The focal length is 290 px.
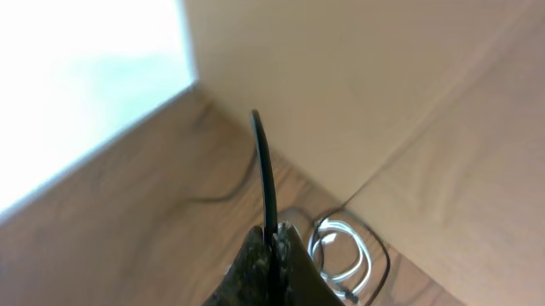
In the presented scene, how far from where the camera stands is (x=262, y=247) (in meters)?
0.081

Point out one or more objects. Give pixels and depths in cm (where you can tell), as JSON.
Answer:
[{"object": "coiled white cable", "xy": [342, 251]}, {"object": "beige panel", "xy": [357, 75], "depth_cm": 31.2}, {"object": "thin black cable", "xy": [262, 162]}]

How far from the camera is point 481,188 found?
0.302 m

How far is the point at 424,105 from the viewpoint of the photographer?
0.282 m

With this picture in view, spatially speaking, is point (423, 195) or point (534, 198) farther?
point (423, 195)

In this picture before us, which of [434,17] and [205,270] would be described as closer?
[434,17]

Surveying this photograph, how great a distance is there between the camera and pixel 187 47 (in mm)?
532

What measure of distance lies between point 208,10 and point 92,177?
357mm

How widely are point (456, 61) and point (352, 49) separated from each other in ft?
0.314

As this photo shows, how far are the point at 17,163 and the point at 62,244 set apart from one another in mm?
144

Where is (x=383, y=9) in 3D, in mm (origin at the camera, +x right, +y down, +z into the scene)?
(96, -125, 247)

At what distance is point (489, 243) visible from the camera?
34.6cm

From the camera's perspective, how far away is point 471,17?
20.9 centimetres

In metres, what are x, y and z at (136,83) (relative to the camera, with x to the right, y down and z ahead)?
(-0.238, -0.121, 0.493)

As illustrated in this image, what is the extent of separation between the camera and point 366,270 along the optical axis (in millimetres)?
479

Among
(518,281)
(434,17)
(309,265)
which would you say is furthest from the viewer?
(518,281)

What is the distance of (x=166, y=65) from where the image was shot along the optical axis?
0.522 m

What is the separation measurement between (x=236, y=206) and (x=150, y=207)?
0.488 feet
